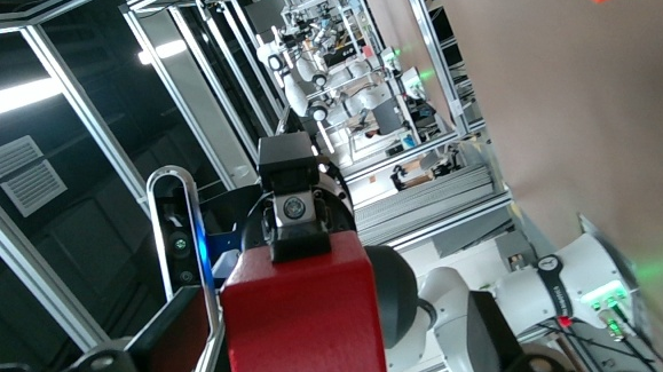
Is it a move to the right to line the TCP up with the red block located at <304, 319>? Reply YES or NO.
NO

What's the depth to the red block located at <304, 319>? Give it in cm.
15.2 cm

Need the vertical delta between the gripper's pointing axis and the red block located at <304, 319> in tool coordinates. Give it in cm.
Down: 0.2 cm

